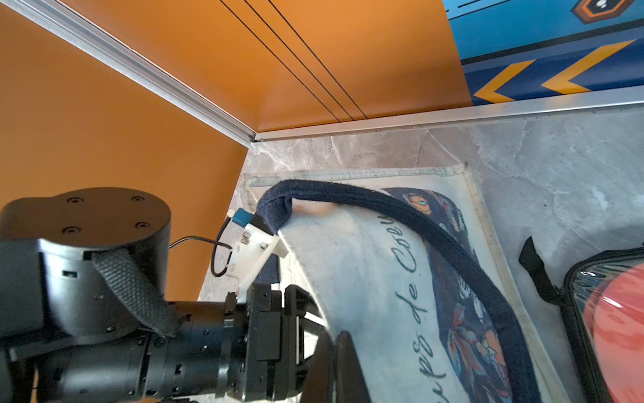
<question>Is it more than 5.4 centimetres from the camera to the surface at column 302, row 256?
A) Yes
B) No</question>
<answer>A) Yes</answer>
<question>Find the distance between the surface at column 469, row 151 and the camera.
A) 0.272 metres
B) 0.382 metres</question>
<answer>B) 0.382 metres</answer>
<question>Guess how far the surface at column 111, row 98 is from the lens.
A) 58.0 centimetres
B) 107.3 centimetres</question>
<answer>A) 58.0 centimetres</answer>
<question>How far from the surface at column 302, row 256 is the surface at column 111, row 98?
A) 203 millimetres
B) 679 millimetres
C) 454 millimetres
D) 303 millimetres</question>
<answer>B) 679 millimetres</answer>
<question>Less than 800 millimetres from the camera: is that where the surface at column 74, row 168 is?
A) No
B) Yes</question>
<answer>B) Yes</answer>
